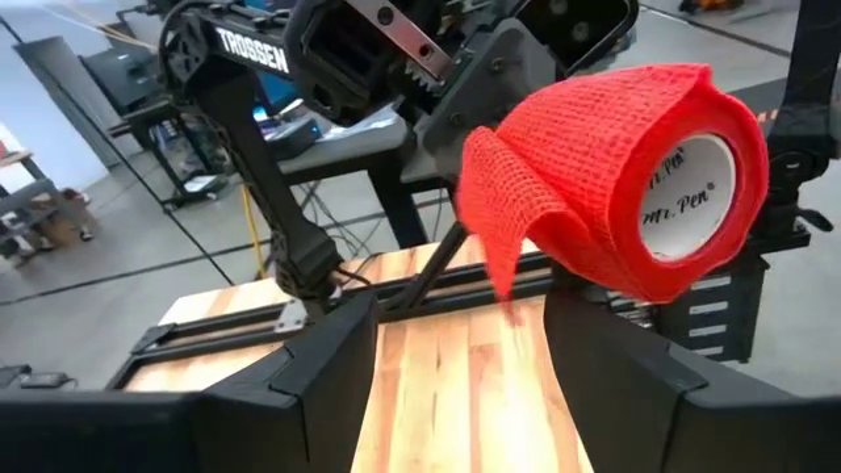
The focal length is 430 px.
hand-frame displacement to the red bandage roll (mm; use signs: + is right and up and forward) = (+28, +39, -12)
